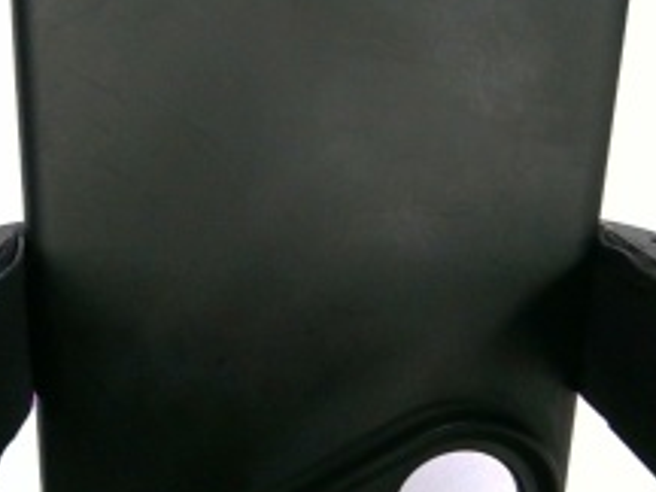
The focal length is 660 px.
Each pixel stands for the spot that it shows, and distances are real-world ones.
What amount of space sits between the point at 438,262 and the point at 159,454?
0.042 meters

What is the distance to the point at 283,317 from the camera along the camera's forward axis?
0.261ft

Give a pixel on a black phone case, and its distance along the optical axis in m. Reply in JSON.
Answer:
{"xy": [320, 198], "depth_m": 0.078}

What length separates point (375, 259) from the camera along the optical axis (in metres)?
0.080

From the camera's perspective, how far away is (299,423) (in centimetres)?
8.2

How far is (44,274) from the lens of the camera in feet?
0.255

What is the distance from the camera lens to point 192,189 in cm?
7.5

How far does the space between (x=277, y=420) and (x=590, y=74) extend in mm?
56

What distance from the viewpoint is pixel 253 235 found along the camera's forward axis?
0.077m

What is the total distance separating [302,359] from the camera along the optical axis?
0.265ft

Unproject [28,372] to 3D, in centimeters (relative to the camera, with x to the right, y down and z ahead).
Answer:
(-3.8, 1.6, 8.1)

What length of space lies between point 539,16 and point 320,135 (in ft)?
0.095

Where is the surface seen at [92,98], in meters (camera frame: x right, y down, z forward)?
(-0.027, -0.017, 0.072)

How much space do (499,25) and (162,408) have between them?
6.1cm

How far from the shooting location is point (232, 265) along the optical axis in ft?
0.254
